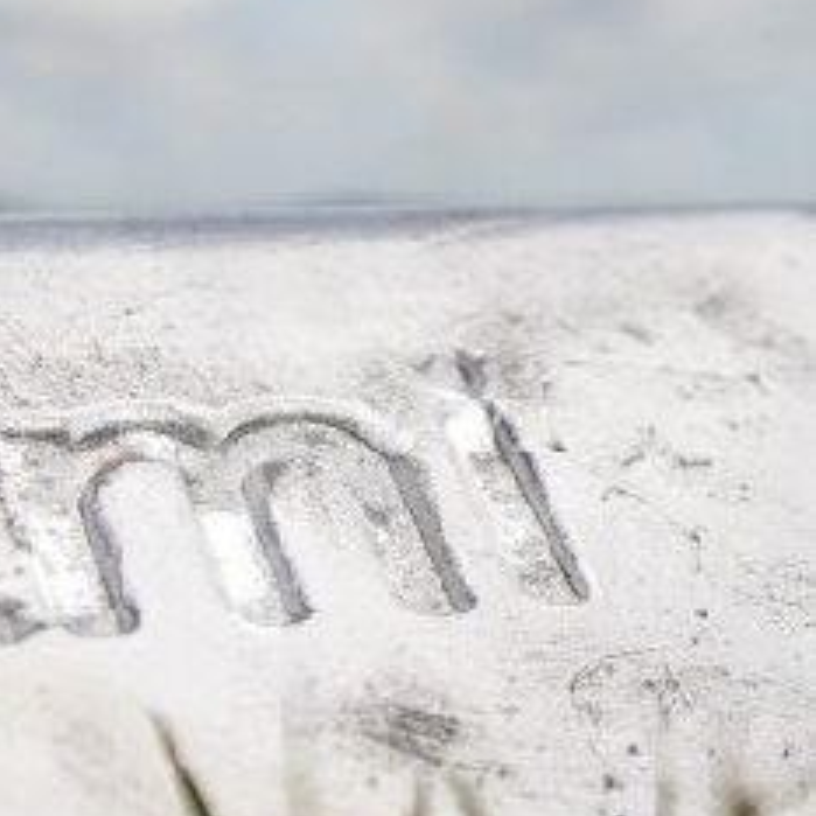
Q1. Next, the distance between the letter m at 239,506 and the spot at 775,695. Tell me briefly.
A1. Roughly 37 millimeters.

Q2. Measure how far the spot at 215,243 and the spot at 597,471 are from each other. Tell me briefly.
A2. Approximately 33 millimeters.

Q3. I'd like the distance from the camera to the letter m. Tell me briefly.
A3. Maybe 303 millimeters.

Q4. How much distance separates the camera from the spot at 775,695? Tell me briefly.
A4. That's 301 millimeters.

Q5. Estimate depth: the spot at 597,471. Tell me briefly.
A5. I'd say 316 millimeters.

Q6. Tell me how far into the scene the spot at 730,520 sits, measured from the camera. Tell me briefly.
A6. Somewhere near 315 millimeters.

